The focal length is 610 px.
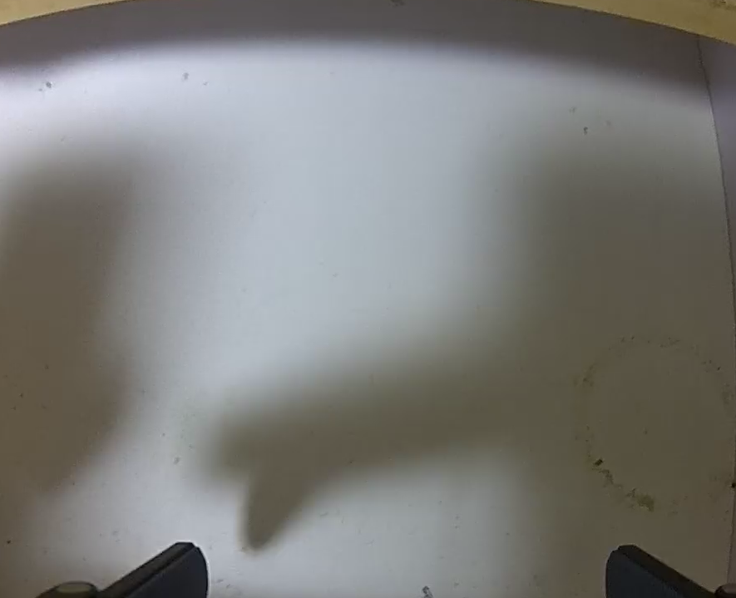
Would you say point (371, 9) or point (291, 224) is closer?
point (291, 224)

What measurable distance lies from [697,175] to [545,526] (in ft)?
0.424

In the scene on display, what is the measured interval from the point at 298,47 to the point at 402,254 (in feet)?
0.299

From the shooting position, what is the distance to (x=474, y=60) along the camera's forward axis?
0.680 feet

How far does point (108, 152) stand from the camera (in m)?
0.205

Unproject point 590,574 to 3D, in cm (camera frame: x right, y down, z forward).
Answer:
(6.3, 7.7, 15.5)

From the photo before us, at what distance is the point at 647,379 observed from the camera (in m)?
0.171

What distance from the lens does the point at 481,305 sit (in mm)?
180

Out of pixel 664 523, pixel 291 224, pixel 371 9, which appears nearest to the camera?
pixel 664 523

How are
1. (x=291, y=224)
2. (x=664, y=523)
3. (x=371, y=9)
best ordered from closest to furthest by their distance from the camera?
(x=664, y=523) → (x=291, y=224) → (x=371, y=9)

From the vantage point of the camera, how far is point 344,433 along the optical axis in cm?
17.1

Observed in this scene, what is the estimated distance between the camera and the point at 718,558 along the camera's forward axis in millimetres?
153

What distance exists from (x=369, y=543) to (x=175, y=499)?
0.058 metres

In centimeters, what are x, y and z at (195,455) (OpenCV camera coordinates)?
(-5.1, 4.4, 17.1)

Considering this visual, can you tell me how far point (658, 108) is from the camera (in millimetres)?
199

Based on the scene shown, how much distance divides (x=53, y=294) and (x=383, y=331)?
11.2 centimetres

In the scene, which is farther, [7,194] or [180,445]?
[7,194]

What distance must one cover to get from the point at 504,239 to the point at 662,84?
94 millimetres

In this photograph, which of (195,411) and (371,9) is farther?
(371,9)

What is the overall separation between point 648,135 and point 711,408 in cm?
9.6

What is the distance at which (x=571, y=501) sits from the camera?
0.530 ft

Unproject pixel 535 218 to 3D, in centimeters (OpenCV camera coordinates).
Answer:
(5.2, -2.6, 18.8)

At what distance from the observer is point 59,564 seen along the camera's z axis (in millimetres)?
163
